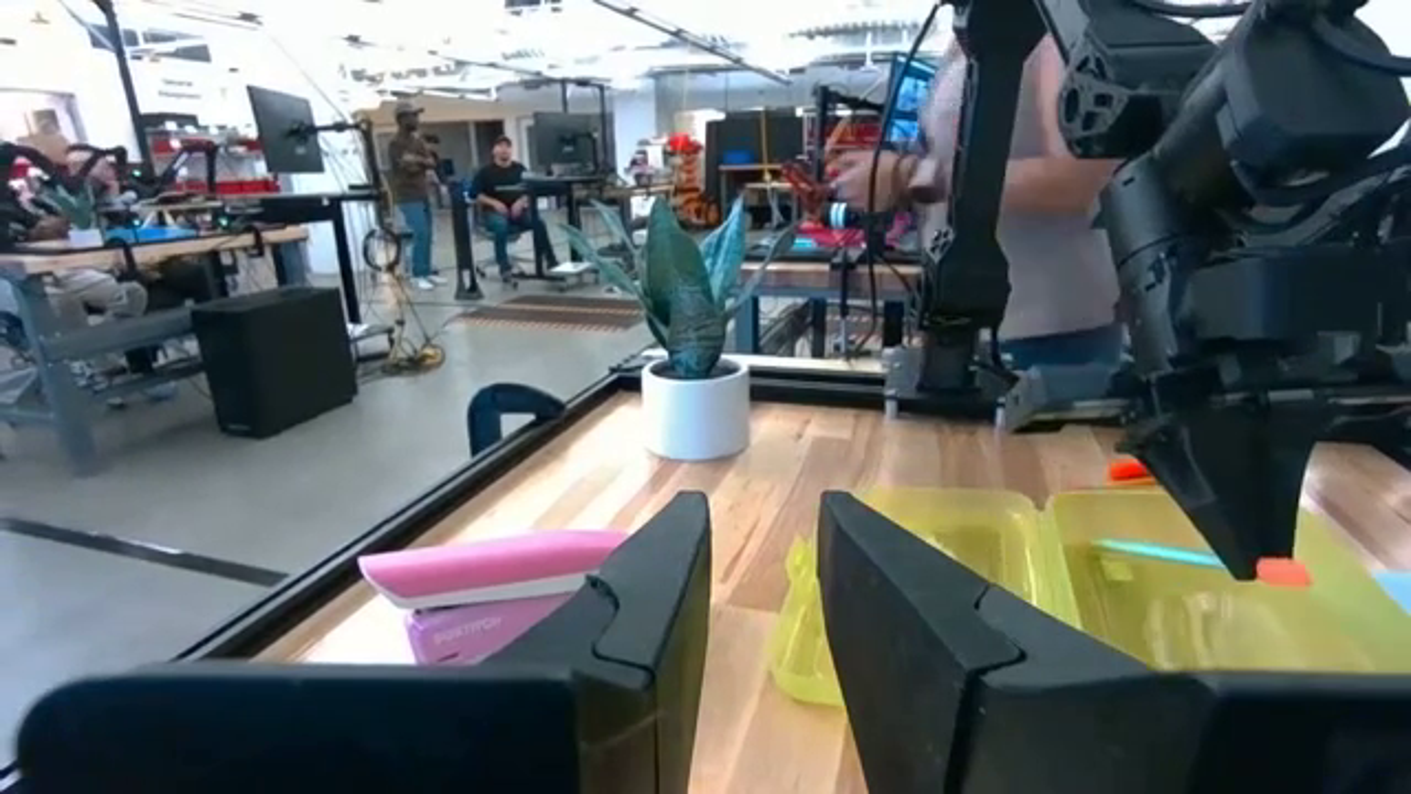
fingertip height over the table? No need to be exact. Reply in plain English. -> I'd estimate 20 cm.
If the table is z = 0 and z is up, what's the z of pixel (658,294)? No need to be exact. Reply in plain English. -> Its height is 15 cm.
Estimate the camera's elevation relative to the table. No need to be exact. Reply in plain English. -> The camera is at 26 cm.
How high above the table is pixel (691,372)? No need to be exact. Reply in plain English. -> It's 7 cm up.
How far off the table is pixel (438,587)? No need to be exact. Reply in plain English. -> It's 7 cm up.
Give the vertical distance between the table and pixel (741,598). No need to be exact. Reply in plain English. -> It's 0 cm up.
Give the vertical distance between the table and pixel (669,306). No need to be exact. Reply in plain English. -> It's 14 cm up.
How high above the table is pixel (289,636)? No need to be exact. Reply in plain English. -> It's 0 cm up.
